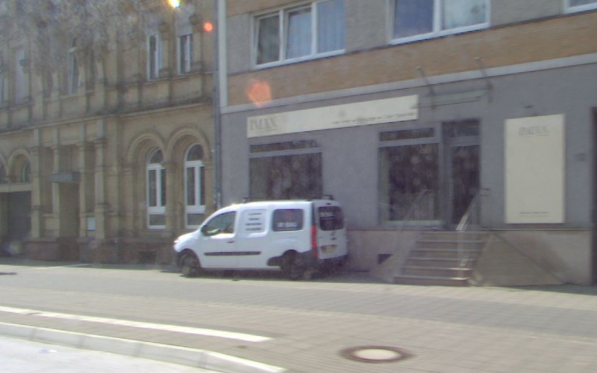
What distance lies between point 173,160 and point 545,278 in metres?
12.2

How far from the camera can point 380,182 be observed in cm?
1477

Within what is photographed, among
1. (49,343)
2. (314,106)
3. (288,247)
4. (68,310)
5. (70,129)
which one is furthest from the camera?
(70,129)

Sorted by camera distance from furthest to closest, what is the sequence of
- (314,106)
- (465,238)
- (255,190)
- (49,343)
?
(255,190)
(314,106)
(465,238)
(49,343)

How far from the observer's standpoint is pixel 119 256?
790 inches

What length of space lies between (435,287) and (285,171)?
9.49m

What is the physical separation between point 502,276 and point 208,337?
714cm

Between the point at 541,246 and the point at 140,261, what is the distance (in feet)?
42.9

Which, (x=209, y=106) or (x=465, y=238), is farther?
(x=209, y=106)

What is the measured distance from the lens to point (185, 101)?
18.7 metres

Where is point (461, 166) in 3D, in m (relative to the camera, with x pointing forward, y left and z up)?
(19.33, -5.46, 0.67)

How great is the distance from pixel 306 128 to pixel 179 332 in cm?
975

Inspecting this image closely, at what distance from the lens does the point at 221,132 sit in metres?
18.0

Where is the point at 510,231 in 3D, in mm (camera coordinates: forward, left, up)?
(12521, -4662, -929)

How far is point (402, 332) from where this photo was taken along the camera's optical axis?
277 inches

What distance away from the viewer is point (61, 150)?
73.6 feet

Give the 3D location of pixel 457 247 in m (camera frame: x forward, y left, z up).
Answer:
(12.55, -3.48, -1.28)

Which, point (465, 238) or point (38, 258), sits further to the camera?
point (38, 258)

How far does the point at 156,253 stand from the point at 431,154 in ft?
31.8

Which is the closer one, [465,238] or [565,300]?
[565,300]

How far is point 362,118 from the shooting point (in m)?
15.0

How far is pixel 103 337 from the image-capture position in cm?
694

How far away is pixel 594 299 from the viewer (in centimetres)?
964
